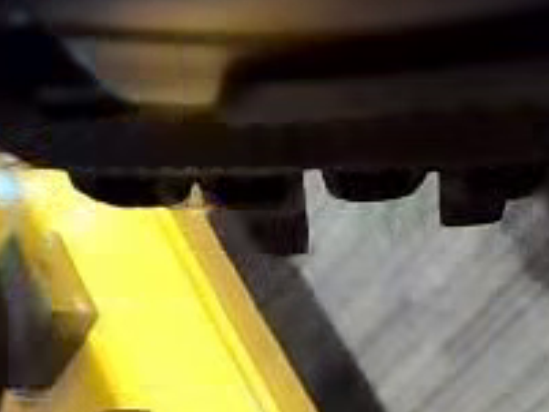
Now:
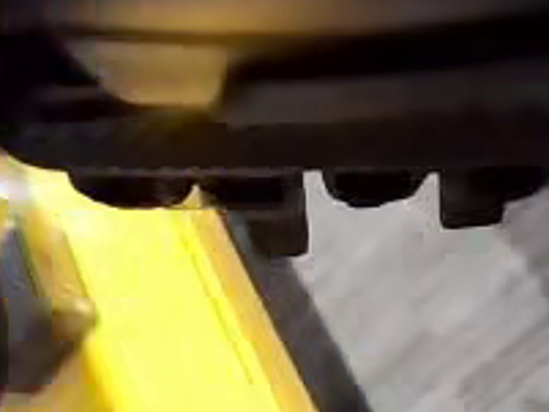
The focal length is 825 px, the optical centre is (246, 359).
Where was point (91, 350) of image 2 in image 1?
[93, 347]
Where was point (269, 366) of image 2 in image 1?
[250, 348]
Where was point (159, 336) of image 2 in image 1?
[148, 327]
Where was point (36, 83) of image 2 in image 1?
on the gripper
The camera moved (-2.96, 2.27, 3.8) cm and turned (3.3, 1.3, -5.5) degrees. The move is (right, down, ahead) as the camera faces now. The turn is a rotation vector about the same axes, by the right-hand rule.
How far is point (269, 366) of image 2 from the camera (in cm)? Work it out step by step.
In image 1: (250, 348)
Lens distortion: small
Corrected for the turn = (250, 348) rotated by (-3.3, -1.3, 5.5) degrees = (230, 395)
Shift in x = 230 - 269 = -39 px
Pixels from centre = 230 - 246 = -16 px
Depth = (focal length * move right - pixels from centre * move ahead) / shift = (825 * (-2.96) - (-16) * 3.8) / (-39) = (-2442 - (-60.8)) / (-39) = -2381.2 / (-39) = 61.1 cm
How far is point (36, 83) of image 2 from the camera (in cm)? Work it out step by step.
In image 1: it moves with the camera, so can't triangulate
Estimated depth: about 6.2 cm
